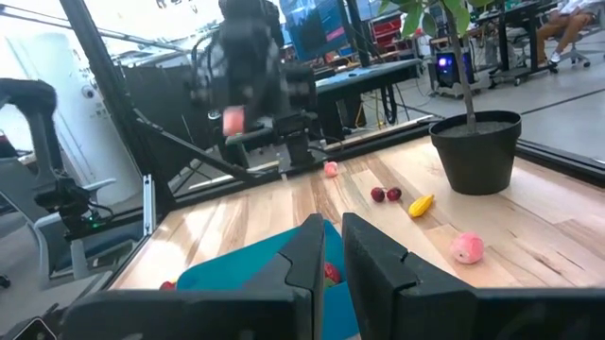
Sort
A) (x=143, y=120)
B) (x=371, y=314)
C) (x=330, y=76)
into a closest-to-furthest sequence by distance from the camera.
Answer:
1. (x=371, y=314)
2. (x=143, y=120)
3. (x=330, y=76)

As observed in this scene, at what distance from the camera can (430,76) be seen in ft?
15.944

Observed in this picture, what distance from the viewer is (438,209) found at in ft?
1.466

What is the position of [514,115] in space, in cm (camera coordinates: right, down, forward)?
(30.9, -8.1, 44.4)

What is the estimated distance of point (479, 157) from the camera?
41.7 centimetres

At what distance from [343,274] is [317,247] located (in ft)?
1.012

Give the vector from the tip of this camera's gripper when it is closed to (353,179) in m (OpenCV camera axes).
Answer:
(0.092, 0.000, 0.525)

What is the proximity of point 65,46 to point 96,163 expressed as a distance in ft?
4.354

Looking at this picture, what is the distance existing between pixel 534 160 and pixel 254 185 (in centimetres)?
56.9

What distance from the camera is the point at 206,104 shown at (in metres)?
0.447

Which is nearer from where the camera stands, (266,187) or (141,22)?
(266,187)

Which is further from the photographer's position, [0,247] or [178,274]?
[0,247]

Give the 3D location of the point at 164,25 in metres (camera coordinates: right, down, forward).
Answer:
(-1.924, -2.005, 4.194)

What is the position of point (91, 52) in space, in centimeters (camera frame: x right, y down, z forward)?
(-45.1, -25.3, 64.5)

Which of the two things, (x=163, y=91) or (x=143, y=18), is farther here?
(x=143, y=18)

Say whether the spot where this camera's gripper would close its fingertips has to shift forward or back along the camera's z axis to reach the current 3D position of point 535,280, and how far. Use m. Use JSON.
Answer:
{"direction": "forward", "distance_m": 0.179}

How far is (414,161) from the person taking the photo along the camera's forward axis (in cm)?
62.7

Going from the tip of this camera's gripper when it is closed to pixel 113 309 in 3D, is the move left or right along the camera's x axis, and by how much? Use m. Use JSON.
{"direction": "left", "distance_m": 0.032}

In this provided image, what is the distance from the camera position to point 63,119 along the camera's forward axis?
3.330 meters

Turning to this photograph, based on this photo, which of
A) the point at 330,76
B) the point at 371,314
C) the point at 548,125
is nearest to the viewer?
the point at 371,314

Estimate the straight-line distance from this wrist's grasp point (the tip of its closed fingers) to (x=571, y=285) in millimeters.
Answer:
294

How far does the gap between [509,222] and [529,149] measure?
196 millimetres

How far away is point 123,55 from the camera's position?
403.7 centimetres

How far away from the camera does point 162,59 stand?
4.248 m

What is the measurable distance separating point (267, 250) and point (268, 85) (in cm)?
22.5

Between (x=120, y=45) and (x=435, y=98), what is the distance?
14.281 ft

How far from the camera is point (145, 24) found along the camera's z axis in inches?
161.30
